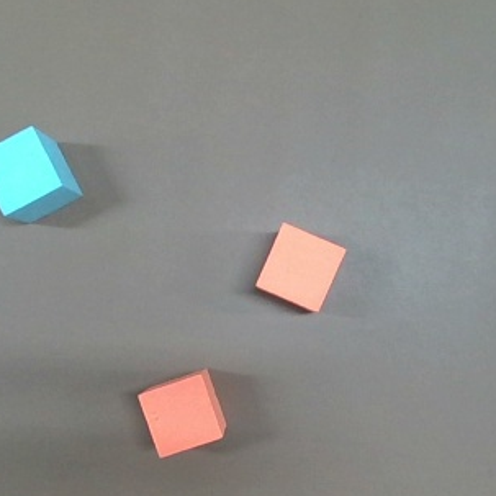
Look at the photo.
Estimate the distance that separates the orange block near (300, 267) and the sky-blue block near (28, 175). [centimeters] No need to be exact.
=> It comes to 25 cm.
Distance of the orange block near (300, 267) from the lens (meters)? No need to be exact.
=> Its depth is about 0.54 m.
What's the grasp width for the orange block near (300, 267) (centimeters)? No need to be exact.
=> I'd estimate 6 cm.
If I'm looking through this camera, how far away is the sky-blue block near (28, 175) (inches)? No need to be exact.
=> I'd say 22 in.
